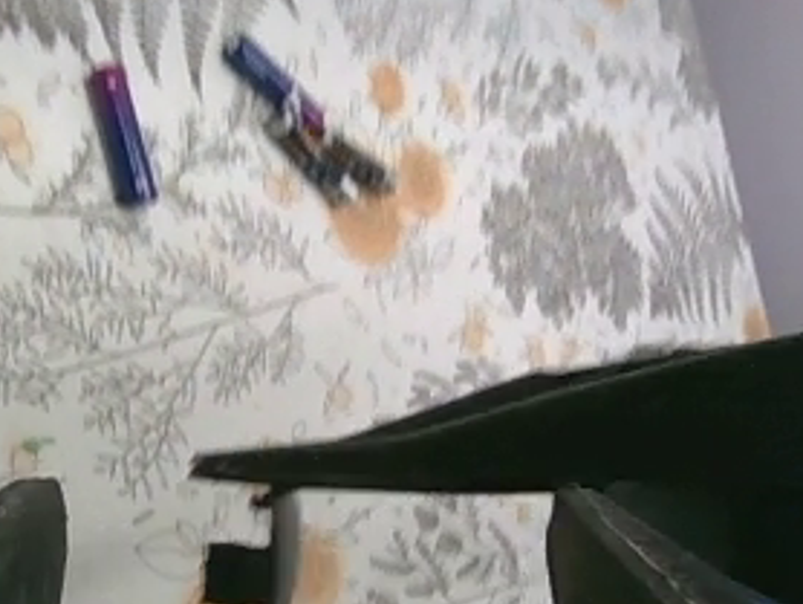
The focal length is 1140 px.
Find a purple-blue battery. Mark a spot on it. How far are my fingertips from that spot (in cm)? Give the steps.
Where the fingertips would meet: pixel (305, 514), depth ≈ 14.9 cm
Purple-blue battery: pixel (128, 163), depth ≈ 33.8 cm
Ahead = object depth - fingertip depth = 33.8 - 14.9 = 18.9 cm
Right of the fingertips ≈ -5.4 cm
Down from the fingertips ≈ -8.2 cm
Total distance = sqrt(ahead^2 + right^2 + down^2) = sqrt(18.9^2 + (-5.4)^2 + (-8.2)^2) = 21.3 cm
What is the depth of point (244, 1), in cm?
39.8
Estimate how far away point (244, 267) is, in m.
0.377
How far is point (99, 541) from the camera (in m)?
0.318
